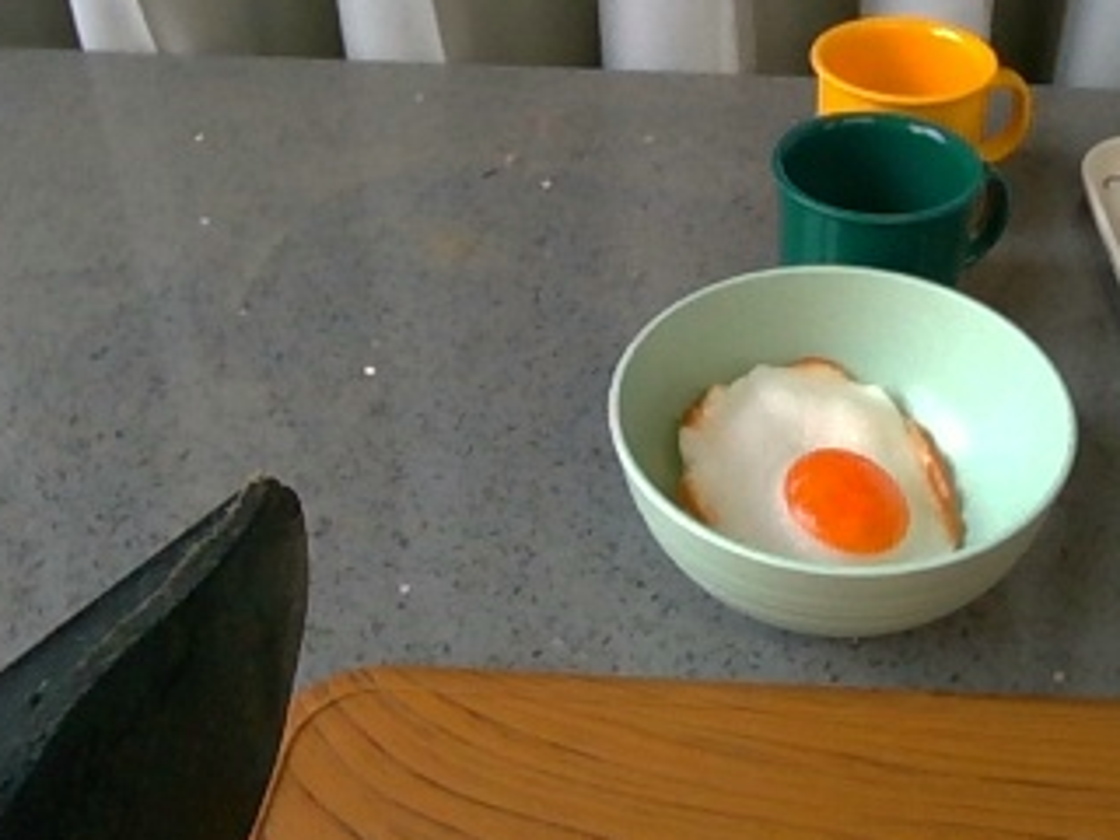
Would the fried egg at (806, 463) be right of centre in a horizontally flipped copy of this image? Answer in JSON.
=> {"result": "no"}
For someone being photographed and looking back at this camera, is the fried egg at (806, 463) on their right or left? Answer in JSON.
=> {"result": "left"}
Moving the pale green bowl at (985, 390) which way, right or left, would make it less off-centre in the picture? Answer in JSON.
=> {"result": "left"}
